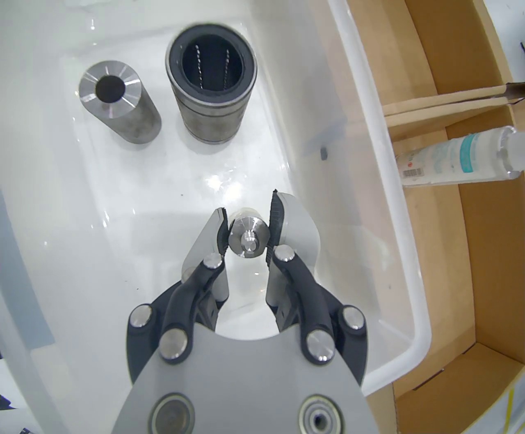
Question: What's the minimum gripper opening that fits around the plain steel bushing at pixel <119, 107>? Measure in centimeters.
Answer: 3.6

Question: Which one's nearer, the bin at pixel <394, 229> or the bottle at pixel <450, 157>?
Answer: bin

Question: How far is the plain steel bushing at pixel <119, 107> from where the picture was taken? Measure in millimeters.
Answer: 117

